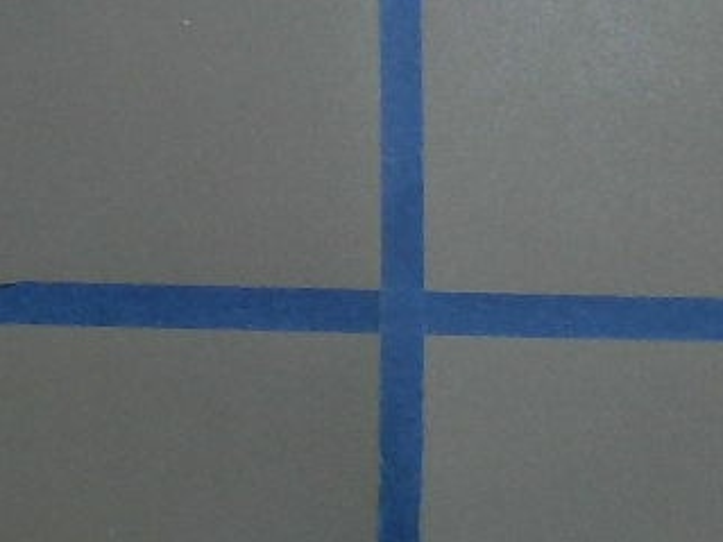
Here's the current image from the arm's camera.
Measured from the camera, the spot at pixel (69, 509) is two hundred twenty-one millimetres away.
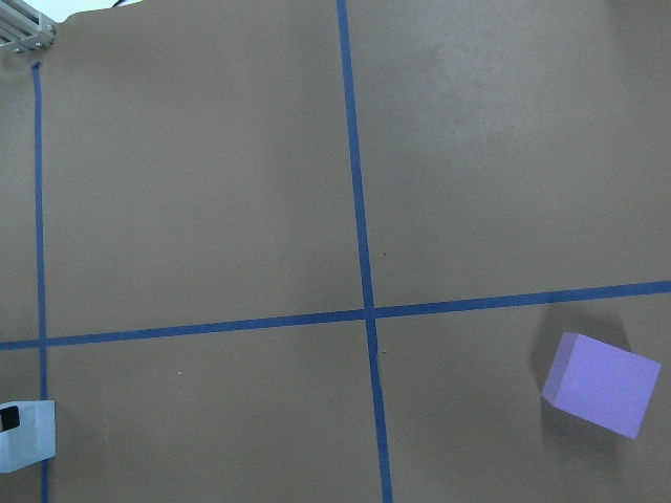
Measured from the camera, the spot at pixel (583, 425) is four hundred twenty-three millimetres away.
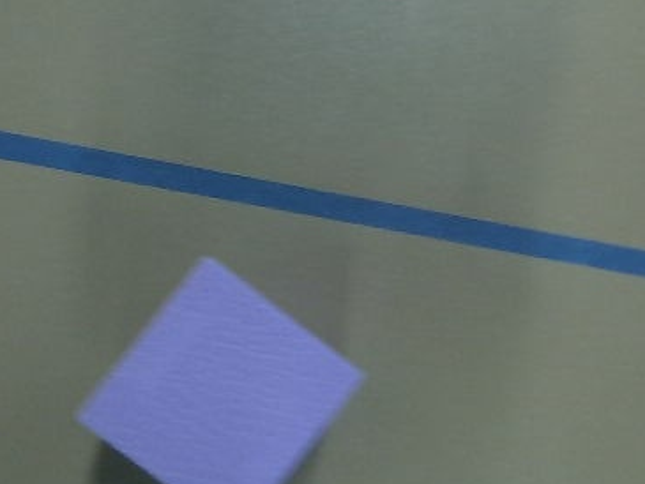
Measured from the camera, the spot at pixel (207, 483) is two hundred thirty-seven millimetres away.
